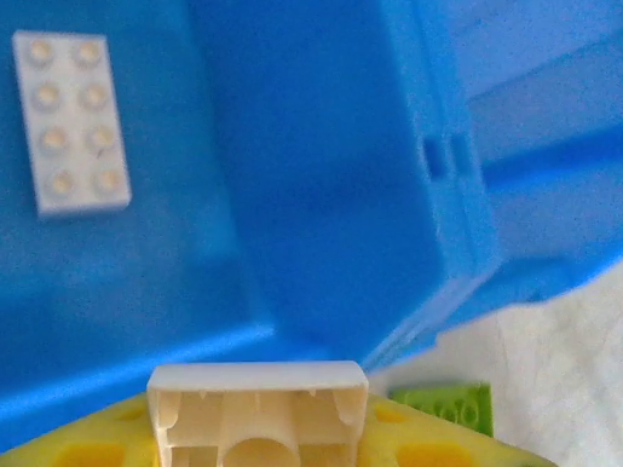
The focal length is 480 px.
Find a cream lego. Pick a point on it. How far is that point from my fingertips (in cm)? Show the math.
Where the fingertips would meet: pixel (258, 420), depth ≈ 9.3 cm
Cream lego: pixel (259, 433), depth ≈ 7.0 cm
Forward = object depth - fingertip depth = 7.0 - 9.3 = -2.3 cm
Right of the fingertips ≈ 0.0 cm
Down from the fingertips ≈ -0.7 cm
Straight-line distance = √(forward² + right² + down²) = √((-2.3)² + 0.0² + (-0.7)²) = 2.4 cm
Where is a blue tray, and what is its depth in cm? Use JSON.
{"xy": [358, 191], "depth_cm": 14.5}
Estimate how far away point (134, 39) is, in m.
0.20
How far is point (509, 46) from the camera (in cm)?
24.5
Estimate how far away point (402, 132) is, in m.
0.13
